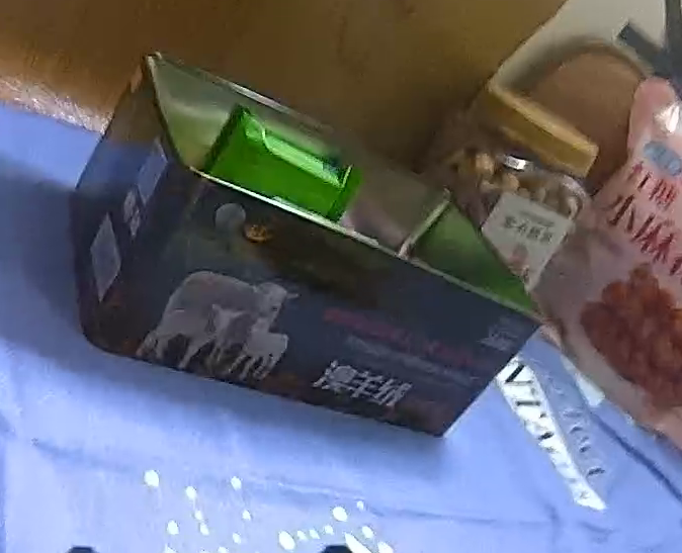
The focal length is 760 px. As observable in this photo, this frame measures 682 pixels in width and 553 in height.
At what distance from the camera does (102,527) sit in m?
0.214

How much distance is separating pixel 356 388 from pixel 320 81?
227 mm

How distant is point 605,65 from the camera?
1.772ft

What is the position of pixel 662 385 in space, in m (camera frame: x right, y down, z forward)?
(0.262, 0.079, 0.565)

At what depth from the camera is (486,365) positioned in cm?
36.3

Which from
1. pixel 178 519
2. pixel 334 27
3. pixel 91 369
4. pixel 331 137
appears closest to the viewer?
pixel 178 519

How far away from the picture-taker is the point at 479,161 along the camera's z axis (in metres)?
0.464

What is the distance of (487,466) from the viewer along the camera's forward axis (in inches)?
15.15

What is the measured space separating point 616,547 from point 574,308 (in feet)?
0.753

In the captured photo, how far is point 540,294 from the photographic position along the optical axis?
0.615 metres

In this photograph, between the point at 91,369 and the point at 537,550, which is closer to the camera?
the point at 91,369

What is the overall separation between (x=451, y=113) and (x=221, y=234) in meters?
0.288

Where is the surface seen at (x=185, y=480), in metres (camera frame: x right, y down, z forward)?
(-0.054, 0.071, 0.251)

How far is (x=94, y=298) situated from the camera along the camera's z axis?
28.1cm

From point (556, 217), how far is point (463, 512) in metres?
0.220

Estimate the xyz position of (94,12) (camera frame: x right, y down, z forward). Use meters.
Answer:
(-0.134, -0.155, 0.395)

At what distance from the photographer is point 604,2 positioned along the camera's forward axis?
0.511m

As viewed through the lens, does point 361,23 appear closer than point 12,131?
No

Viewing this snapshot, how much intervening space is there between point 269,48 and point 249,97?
0.260 ft

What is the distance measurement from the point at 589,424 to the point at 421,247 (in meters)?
0.179

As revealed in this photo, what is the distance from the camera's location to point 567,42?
1.721 feet

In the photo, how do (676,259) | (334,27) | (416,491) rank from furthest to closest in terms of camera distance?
1. (676,259)
2. (334,27)
3. (416,491)

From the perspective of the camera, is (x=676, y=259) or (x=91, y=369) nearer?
(x=91, y=369)
